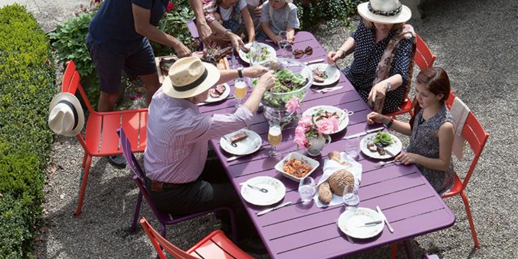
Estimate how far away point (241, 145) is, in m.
4.676
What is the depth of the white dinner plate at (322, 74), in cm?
544.5
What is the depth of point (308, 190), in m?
4.160
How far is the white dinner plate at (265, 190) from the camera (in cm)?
423.0
